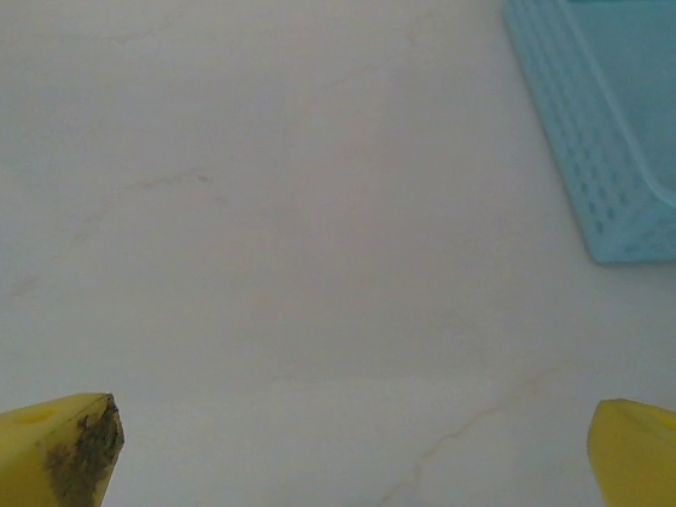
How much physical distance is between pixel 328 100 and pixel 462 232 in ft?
0.502

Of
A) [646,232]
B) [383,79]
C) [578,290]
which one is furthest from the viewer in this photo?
[383,79]

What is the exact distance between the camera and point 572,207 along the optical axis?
32.1cm

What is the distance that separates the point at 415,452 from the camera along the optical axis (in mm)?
248

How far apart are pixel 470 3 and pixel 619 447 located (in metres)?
0.447

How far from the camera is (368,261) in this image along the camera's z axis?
0.997 feet

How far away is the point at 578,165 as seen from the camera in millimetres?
304

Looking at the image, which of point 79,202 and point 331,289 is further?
point 79,202

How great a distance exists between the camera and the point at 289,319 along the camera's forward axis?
11.25 inches

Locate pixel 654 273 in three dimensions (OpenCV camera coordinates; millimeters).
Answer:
(201, 13, 294)

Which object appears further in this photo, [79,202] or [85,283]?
[79,202]

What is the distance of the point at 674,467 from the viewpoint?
70mm

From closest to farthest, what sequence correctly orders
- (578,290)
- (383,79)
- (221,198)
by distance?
(578,290) → (221,198) → (383,79)

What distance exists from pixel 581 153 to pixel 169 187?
0.279 m

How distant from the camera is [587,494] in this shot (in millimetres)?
236

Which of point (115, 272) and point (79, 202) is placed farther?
point (79, 202)

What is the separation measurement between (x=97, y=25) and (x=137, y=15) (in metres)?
0.036

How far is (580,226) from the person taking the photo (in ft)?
1.028

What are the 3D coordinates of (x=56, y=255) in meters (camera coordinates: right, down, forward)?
(-0.184, 0.001, 0.311)

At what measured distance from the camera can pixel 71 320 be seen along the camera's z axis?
0.289 m

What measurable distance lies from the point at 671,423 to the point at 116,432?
10.3cm

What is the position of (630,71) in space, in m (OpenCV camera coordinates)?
(0.246, -0.152, 0.388)

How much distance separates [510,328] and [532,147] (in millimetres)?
147
